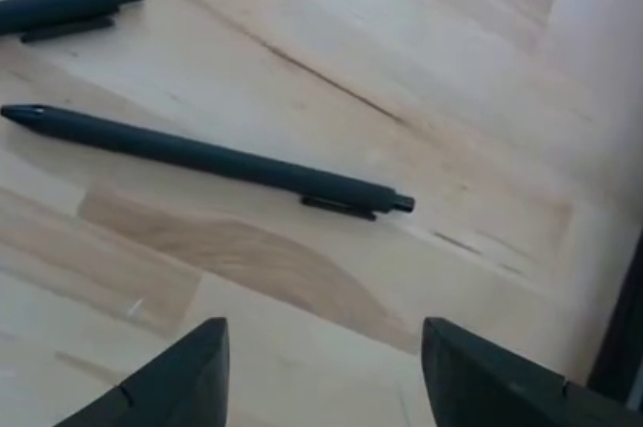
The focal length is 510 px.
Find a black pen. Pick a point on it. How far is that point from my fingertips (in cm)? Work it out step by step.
Where the fingertips would meet: pixel (339, 342), depth: about 10.9 cm
Black pen: pixel (332, 192), depth: about 19.0 cm
Ahead = object depth - fingertip depth = 19.0 - 10.9 = 8.1 cm
Right of the fingertips: about 0.5 cm
Down from the fingertips: about -4.2 cm
Straight-line distance = sqrt(ahead^2 + right^2 + down^2) = sqrt(8.1^2 + 0.5^2 + (-4.2)^2) = 9.1 cm
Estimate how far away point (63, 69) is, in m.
0.169
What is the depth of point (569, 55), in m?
0.217
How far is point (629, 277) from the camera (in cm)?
22.5
